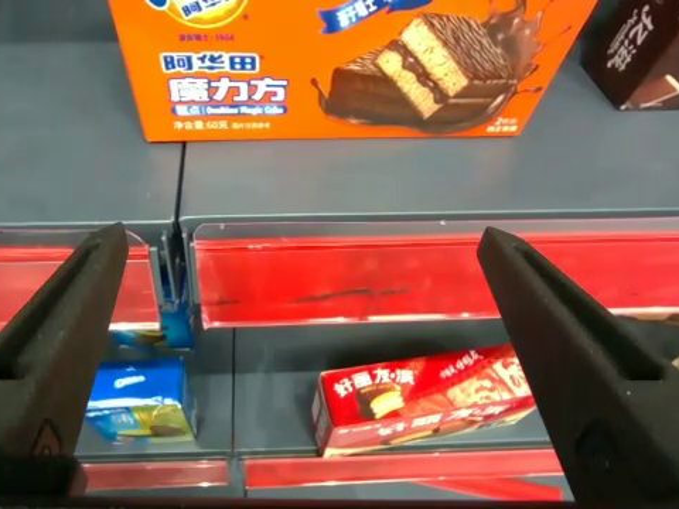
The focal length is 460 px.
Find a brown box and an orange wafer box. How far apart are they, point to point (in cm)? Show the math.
Brown box: pixel (665, 51), depth: about 20.7 cm
Orange wafer box: pixel (347, 64), depth: about 18.7 cm
Difference across the image: about 14.7 cm
Depth difference = 20.7 - 18.7 = 2.0 cm
Straight-line distance = sqrt(difference across the image^2 + depth difference^2) = sqrt(14.7^2 + 2.0^2) = 14.8 cm
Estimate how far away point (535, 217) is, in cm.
19.2
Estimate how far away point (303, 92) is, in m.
0.20
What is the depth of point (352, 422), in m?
0.44
